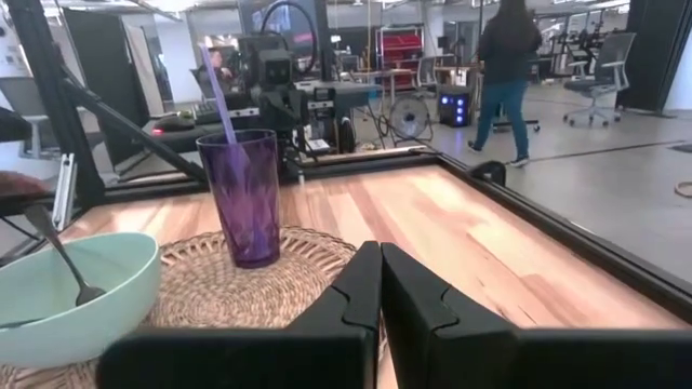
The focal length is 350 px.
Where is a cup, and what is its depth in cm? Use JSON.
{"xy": [239, 163], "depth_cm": 37.5}
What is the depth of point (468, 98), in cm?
501.8
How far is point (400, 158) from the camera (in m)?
0.808
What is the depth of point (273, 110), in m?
0.542
